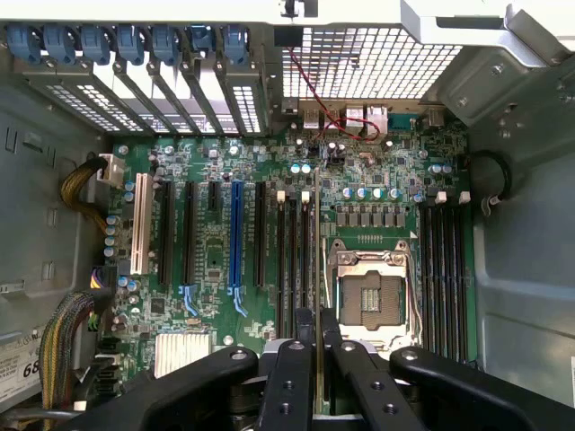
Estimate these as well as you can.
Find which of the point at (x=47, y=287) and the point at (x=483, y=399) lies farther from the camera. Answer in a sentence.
The point at (x=47, y=287) is further away.
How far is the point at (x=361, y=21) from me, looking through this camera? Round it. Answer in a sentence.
I'd say 17 centimeters.
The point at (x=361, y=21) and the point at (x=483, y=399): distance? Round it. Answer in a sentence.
My estimate is 16 centimeters.
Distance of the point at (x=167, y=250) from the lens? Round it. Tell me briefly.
Approximately 30 centimeters.
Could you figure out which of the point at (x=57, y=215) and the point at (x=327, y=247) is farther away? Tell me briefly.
Looks like the point at (x=327, y=247).
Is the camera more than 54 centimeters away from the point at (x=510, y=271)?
nope
